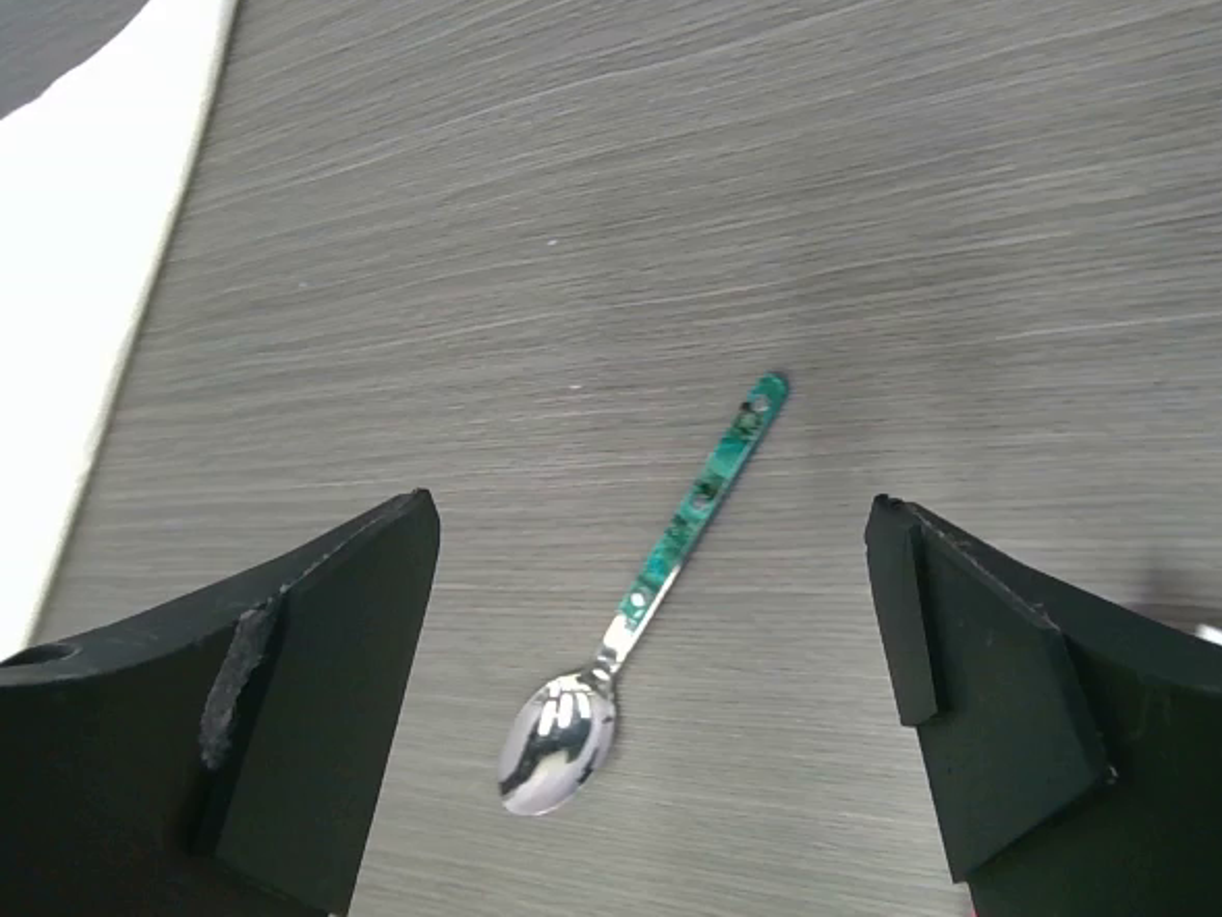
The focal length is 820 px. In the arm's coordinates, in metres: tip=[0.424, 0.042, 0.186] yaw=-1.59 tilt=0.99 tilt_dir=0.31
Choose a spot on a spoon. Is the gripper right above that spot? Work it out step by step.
Spoon: pixel (561, 739)
Spot straight below the gripper: (857, 482)
Gap right in the picture: about -0.113 m
Gap up in the picture: about -0.105 m
Picture right, in the arm's axes = (cos(yaw), sin(yaw)) = (cos(-1.59), sin(-1.59)) = (-0.019, -1.000)
Picture up, in the arm's axes = (-sin(yaw), cos(yaw)) = (1.000, -0.019)
Move = gap right * picture right + gap up * picture up = -0.113 * (-0.019, -1.000) + (-0.105) * (1.000, -0.019) = (-0.103, 0.115) m
New position = tip + move = (0.424, 0.042) + (-0.103, 0.115) = (0.321, 0.157) m
Distance to move = sqrt((-0.103)^2 + 0.115^2) = 0.154 m
Lined up (within 0.02 m)? 0.154 >= 0.02, so no
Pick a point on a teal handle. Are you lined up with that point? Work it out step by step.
Teal handle: pixel (762, 403)
Spot straight below the gripper: (857, 482)
Gap right in the picture: about -0.035 m
Gap up in the picture: about 0.029 m
Picture right, in the arm's axes = (cos(yaw), sin(yaw)) = (cos(-1.59), sin(-1.59)) = (-0.019, -1.000)
Picture up, in the arm's axes = (-sin(yaw), cos(yaw)) = (1.000, -0.019)
Move = gap right * picture right + gap up * picture up = -0.035 * (-0.019, -1.000) + 0.029 * (1.000, -0.019) = (0.030, 0.034) m
New position = tip + move = (0.424, 0.042) + (0.030, 0.034) = (0.454, 0.076) m
Distance to move = sqrt(0.030^2 + 0.034^2) = 0.045 m
Lined up (within 0.02 m)? 0.045 >= 0.02, so no
